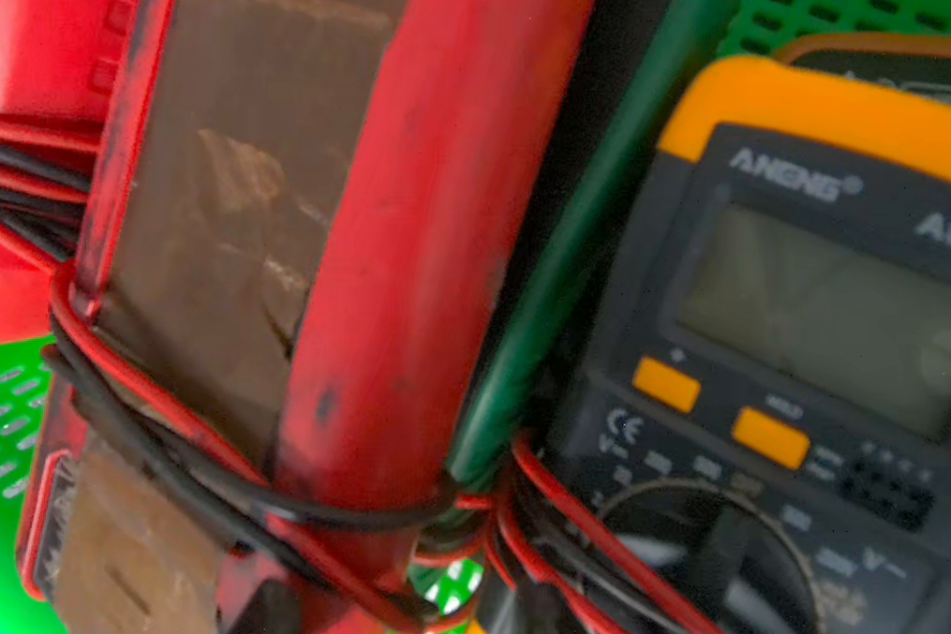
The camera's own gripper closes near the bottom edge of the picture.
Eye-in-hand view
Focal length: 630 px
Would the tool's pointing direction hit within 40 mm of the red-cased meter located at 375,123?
no
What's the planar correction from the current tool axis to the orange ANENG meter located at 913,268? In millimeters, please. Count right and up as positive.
[74, 43]
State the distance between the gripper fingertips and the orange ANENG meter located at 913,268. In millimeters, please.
88
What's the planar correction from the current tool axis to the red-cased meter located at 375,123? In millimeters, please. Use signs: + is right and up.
[-7, 63]
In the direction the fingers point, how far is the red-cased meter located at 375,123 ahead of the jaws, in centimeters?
2.3
